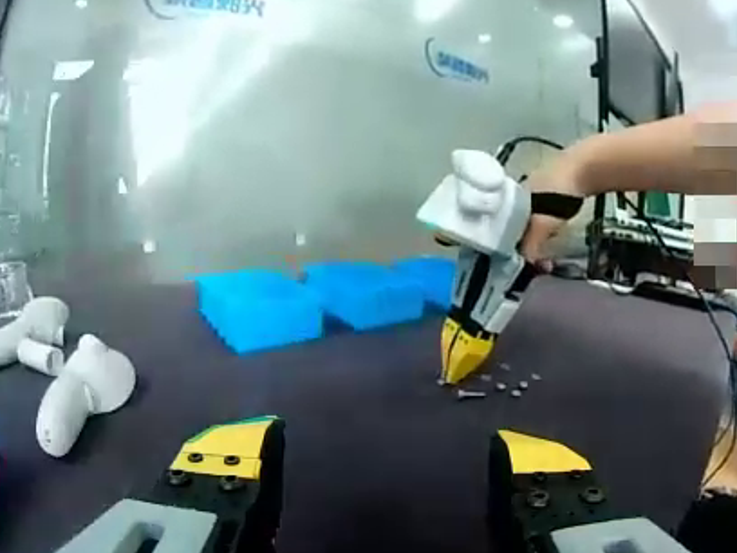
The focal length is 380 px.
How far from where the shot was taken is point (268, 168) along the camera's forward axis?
0.677 m

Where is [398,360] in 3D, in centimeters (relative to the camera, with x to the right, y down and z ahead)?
(3.0, 8.7, 39.2)

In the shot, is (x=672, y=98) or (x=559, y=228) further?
(x=672, y=98)

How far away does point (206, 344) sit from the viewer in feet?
1.312

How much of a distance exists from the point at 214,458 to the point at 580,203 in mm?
326

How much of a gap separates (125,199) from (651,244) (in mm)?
1082

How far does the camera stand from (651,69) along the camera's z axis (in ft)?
2.716

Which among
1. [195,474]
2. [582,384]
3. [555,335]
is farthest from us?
[555,335]

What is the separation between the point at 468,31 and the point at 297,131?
596 millimetres

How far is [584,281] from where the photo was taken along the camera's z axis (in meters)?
0.813

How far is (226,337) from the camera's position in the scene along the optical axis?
1.311ft

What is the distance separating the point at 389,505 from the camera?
190mm

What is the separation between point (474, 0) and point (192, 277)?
102.2 cm

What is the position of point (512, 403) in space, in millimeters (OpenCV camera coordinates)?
(122, 110, 300)

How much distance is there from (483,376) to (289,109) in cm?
58.4

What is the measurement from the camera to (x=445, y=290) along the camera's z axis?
0.581 meters

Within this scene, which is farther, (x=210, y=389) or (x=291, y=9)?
(x=291, y=9)

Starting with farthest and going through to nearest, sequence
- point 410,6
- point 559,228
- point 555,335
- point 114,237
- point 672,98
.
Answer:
point 672,98 → point 410,6 → point 114,237 → point 555,335 → point 559,228

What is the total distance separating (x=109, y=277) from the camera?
21.66 inches

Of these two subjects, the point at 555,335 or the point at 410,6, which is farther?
the point at 410,6

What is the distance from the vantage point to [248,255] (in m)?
0.694

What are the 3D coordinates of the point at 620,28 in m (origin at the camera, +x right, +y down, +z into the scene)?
(0.634, -0.635, 0.662)

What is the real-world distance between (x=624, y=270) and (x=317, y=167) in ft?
2.530
